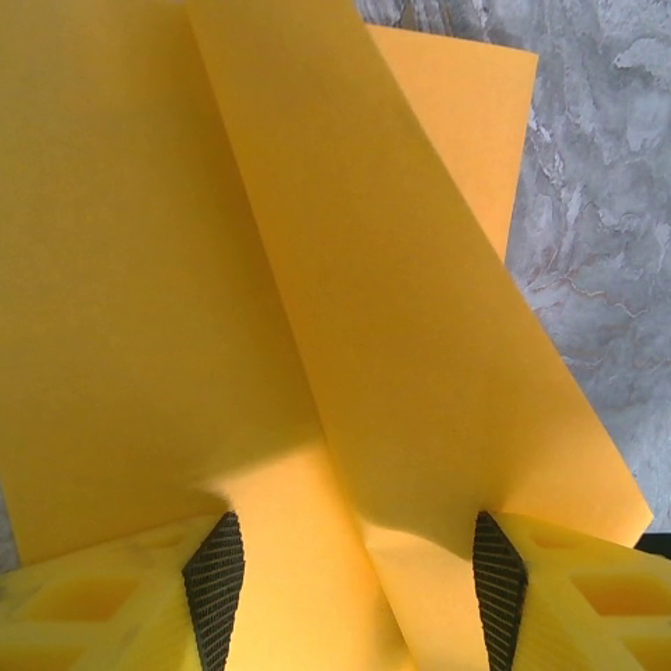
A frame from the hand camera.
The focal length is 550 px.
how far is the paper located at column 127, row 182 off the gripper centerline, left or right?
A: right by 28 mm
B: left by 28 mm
B: left by 28 mm
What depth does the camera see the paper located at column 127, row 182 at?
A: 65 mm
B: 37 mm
A: 65 mm
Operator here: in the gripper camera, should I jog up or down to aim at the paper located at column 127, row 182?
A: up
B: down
A: up
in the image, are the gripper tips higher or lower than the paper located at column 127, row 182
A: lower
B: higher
A: lower
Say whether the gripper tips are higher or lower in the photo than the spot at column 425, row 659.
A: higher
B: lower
A: higher
